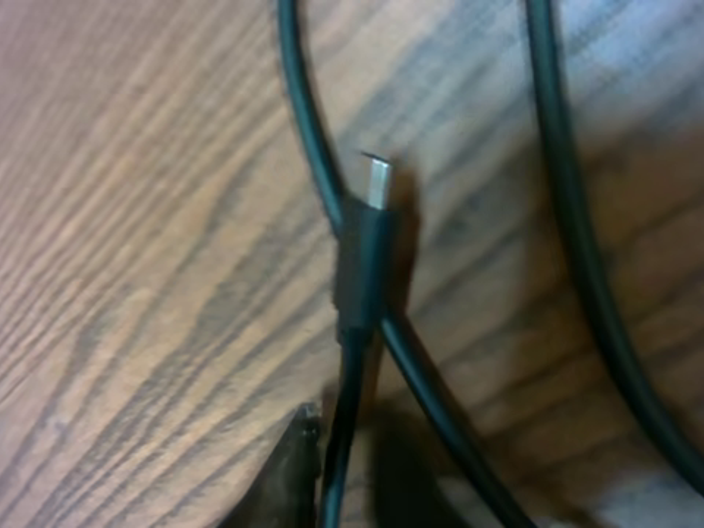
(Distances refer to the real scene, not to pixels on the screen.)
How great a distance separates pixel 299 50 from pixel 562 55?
0.047 metres

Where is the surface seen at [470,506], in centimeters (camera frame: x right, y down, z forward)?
(2.3, 4.8, 9.4)

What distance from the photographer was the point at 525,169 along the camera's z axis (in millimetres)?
78

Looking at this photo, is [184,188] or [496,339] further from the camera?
[184,188]

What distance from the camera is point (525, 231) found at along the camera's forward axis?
8.0 centimetres

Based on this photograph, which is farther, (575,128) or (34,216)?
(34,216)

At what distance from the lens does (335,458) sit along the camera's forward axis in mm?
101

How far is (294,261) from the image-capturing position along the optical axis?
0.102 m

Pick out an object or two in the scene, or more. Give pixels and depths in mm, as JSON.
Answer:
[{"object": "charger", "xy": [361, 272], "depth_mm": 81}]

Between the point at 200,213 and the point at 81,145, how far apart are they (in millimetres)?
43

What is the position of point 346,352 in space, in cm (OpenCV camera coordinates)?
(-0.1, 1.7, 9.1)

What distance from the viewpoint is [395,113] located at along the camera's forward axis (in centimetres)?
8.6

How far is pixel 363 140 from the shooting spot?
0.295 ft

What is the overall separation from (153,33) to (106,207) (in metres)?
0.046

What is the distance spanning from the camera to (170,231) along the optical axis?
117 mm

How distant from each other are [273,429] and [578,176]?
0.086m

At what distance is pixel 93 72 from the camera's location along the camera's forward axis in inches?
4.66

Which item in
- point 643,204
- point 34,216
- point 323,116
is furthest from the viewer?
point 34,216
